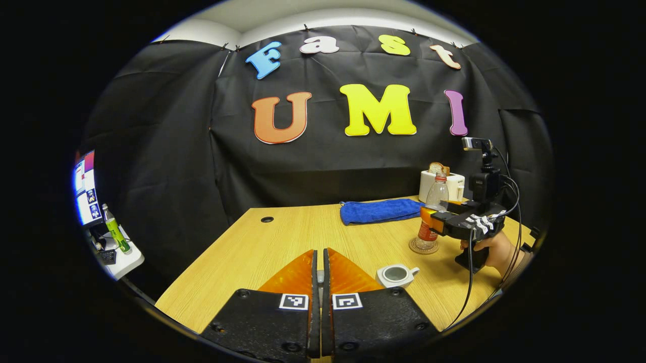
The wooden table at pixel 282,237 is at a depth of 47.2 centimeters.
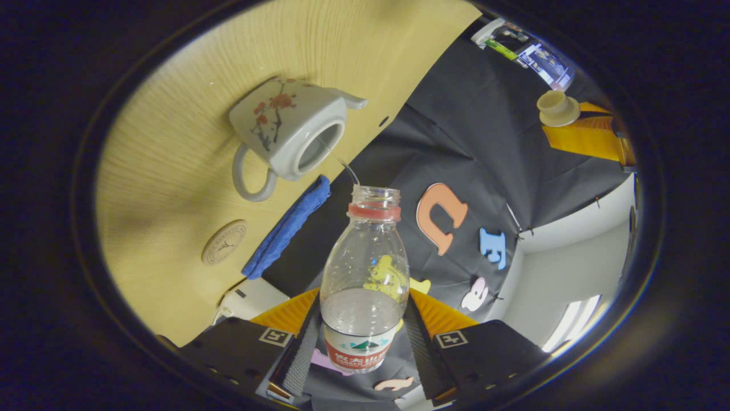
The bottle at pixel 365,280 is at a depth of 10.3 centimeters.
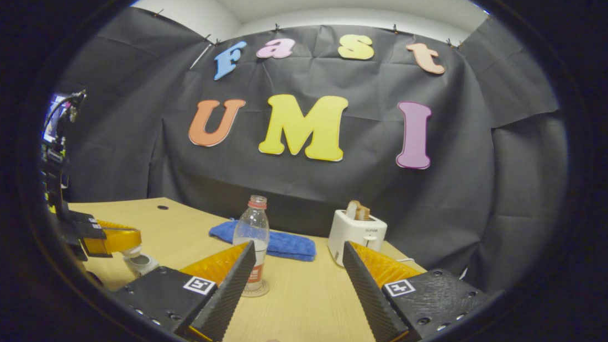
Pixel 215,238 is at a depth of 50.9 centimeters.
